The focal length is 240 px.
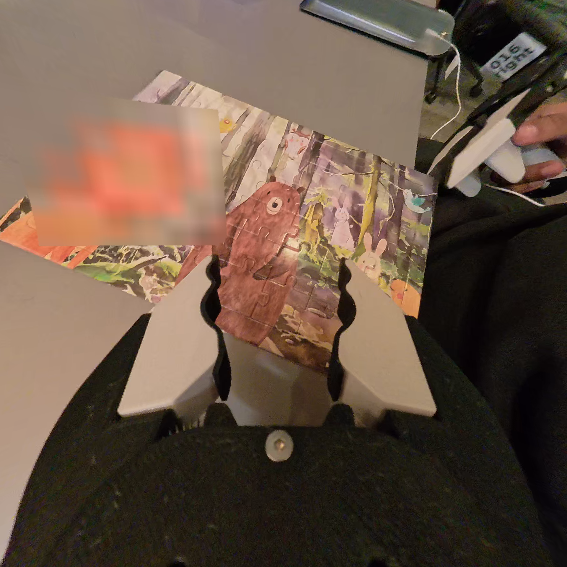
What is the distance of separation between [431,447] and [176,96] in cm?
31.5

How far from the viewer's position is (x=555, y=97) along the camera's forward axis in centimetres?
181.3

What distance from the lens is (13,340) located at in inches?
5.54

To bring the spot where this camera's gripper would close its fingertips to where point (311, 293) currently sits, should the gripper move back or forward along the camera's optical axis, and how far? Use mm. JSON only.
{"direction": "forward", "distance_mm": 26}

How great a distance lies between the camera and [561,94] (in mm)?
1849

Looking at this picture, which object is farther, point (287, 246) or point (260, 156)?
point (260, 156)

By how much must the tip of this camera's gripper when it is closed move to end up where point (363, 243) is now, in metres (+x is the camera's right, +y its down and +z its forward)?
(0.068, -0.019, 0.049)

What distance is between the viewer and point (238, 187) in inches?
8.02

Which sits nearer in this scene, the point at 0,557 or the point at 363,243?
the point at 0,557

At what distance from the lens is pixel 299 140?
23.4 cm

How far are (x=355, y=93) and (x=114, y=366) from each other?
0.344 m

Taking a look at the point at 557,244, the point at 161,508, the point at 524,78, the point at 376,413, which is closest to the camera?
the point at 161,508

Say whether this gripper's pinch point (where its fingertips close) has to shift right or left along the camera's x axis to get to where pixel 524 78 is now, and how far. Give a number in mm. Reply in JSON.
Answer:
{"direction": "right", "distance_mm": 221}

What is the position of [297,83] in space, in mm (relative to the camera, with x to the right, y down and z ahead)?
(16, -224, 266)

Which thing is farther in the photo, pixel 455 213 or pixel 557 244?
pixel 455 213

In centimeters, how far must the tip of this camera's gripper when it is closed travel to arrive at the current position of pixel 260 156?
12.5

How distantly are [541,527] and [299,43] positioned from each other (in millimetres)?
472

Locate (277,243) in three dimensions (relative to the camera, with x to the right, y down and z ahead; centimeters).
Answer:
(-0.5, -3.2, 19.0)

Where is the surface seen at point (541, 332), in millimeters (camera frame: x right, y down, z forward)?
(153, 29, 142)

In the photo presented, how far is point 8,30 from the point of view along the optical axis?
23.3 cm

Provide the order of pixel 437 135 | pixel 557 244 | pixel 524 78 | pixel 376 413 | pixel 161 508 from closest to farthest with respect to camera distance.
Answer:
pixel 161 508
pixel 376 413
pixel 557 244
pixel 524 78
pixel 437 135

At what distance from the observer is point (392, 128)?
0.856 ft

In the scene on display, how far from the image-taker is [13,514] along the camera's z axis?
0.377ft

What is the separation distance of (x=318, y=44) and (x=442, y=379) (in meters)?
0.402

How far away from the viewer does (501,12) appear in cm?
21.1

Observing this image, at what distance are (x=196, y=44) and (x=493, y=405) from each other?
427mm

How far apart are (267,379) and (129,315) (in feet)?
0.324
